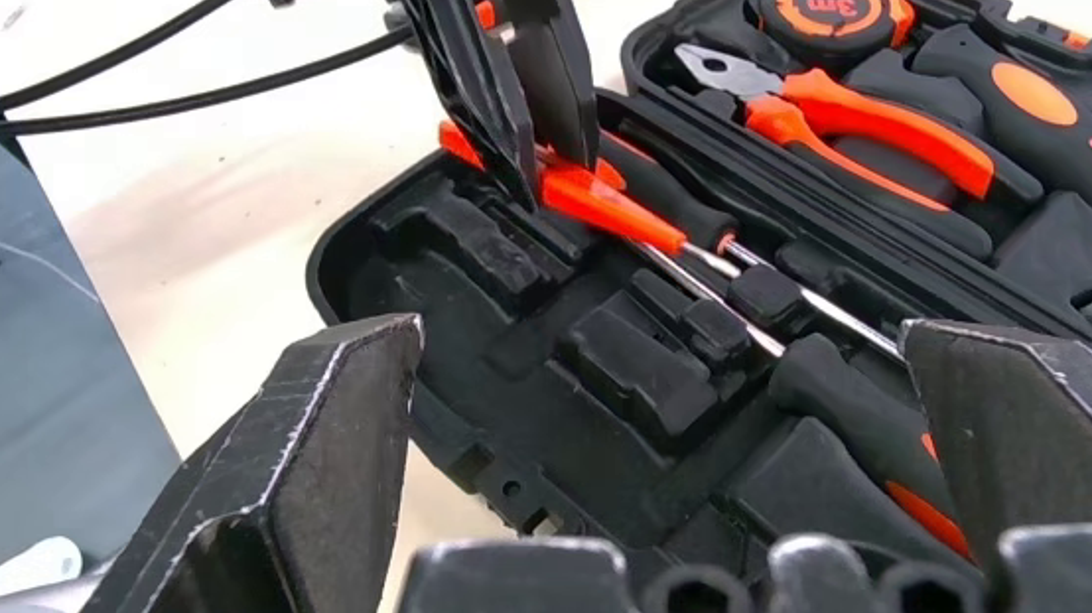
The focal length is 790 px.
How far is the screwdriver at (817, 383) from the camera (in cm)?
23.2
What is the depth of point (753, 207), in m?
0.270
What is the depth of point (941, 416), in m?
0.095
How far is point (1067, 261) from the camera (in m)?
0.246
